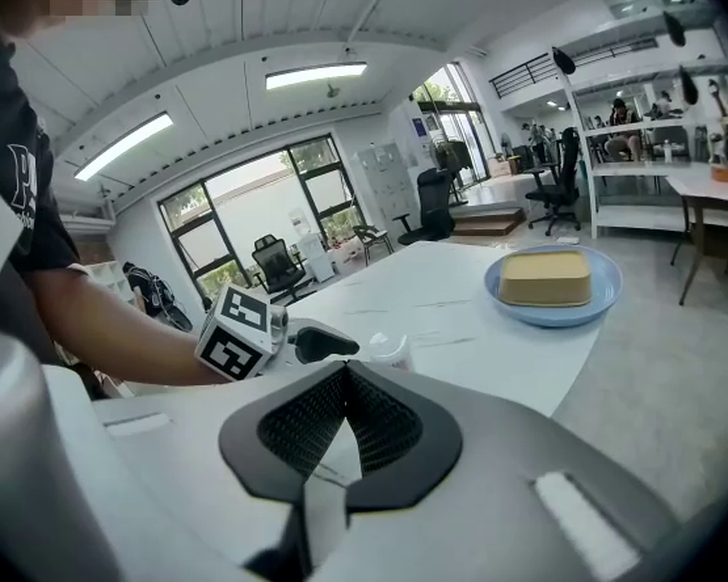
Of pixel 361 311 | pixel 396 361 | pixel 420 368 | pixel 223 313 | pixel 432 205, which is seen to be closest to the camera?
pixel 223 313

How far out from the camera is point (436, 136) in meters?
4.08

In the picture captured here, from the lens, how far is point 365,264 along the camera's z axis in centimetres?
325.5

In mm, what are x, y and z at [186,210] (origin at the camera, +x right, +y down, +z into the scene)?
(-3121, -1345, 2541)

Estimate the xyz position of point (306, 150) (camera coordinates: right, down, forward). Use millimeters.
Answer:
(-1089, -2692, 3130)

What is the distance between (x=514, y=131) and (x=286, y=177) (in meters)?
7.29

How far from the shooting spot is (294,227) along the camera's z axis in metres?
3.04

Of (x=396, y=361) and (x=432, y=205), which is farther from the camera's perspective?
(x=432, y=205)

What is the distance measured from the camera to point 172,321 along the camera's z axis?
8.013ft

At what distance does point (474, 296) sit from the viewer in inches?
15.11

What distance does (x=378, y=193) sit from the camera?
3.17 metres

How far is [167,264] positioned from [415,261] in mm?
3949

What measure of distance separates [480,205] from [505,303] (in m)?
3.47

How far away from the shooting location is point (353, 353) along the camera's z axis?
0.997ft

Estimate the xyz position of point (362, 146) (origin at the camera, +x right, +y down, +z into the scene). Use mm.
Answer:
(10, -2866, 3321)

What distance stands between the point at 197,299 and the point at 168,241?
3.740 ft

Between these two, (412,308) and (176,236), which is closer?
(412,308)

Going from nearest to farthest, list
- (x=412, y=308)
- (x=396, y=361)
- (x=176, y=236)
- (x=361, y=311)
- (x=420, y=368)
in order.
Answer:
(x=396, y=361), (x=420, y=368), (x=412, y=308), (x=361, y=311), (x=176, y=236)

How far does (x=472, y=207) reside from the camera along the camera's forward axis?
305.9 cm

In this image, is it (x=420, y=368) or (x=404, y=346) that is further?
(x=420, y=368)

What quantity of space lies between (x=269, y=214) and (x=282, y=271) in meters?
1.33

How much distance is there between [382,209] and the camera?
3.27 meters

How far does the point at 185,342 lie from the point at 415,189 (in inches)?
167.48
